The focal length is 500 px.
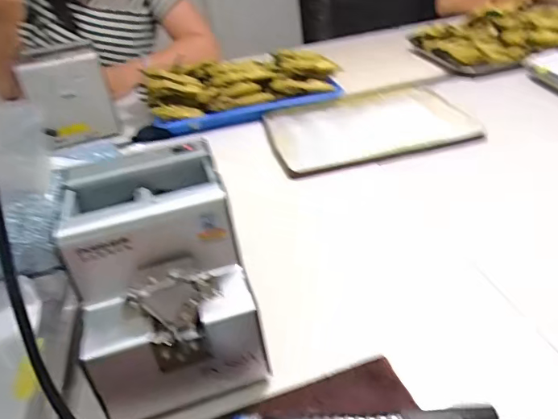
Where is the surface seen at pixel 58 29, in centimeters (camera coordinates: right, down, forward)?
(-49.7, -40.7, 115.7)

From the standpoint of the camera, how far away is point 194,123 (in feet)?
2.806

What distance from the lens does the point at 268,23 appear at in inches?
91.60

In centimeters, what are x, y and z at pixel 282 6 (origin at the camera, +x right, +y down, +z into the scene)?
(1.6, -94.2, 231.1)

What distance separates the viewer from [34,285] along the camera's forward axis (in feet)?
1.753

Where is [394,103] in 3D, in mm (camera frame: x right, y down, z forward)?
(199, -183, 844)

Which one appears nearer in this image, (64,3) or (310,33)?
(64,3)

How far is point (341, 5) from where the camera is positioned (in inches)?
80.44

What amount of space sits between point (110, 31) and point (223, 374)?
1.073 m

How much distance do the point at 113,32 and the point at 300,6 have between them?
132.0 centimetres

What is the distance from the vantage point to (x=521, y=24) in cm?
87.8

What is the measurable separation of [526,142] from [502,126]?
0.054 m

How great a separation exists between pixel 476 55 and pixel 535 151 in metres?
0.313

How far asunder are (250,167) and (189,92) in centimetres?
25.1

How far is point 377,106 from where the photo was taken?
0.843 metres

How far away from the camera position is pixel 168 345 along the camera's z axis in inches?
14.07

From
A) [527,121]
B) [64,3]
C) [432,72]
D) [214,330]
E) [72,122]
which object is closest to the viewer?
[214,330]

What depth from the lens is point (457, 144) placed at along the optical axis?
0.700m

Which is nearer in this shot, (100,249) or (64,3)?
(100,249)

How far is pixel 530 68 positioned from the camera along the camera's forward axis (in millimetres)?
844

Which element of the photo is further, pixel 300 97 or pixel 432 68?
pixel 432 68

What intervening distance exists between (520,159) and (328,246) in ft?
0.934

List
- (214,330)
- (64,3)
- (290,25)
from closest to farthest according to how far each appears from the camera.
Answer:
(214,330)
(64,3)
(290,25)
